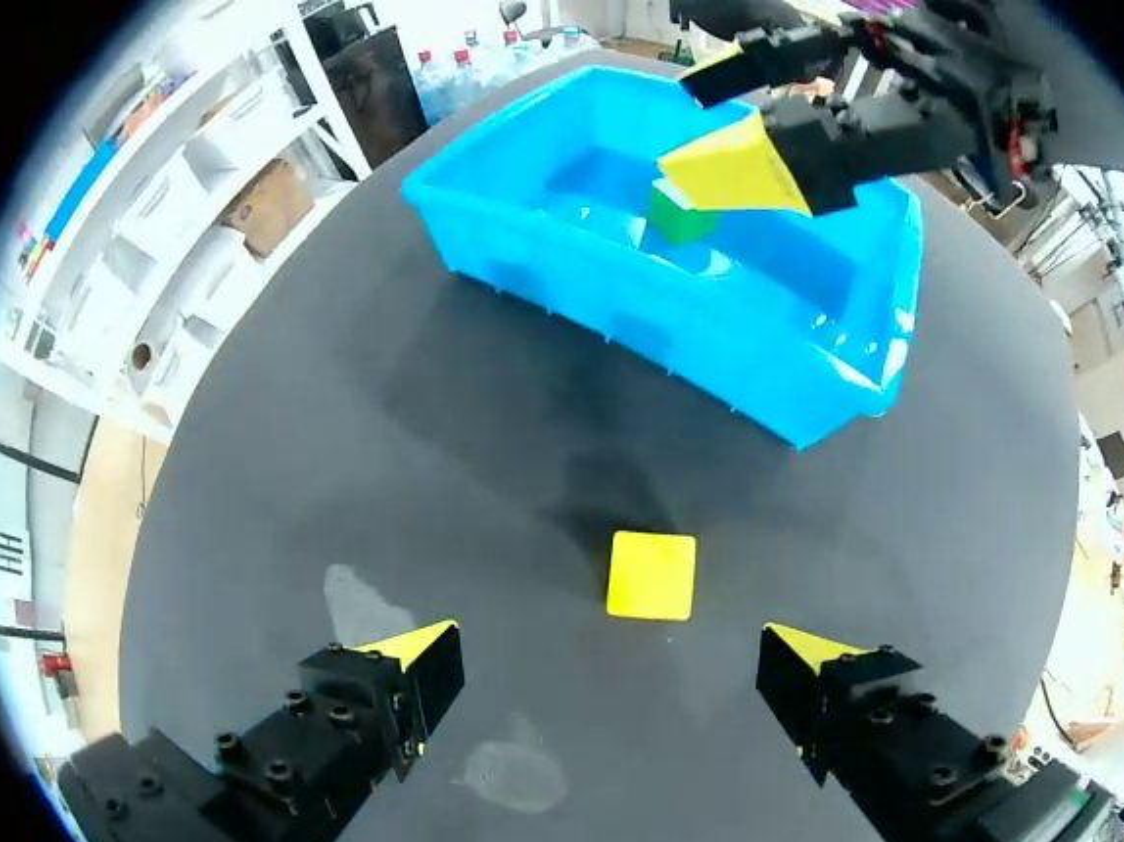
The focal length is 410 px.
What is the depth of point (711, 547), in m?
0.179
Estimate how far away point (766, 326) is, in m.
0.125
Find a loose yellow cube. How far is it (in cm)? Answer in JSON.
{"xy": [653, 576], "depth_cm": 14.4}
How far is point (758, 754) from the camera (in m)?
0.156
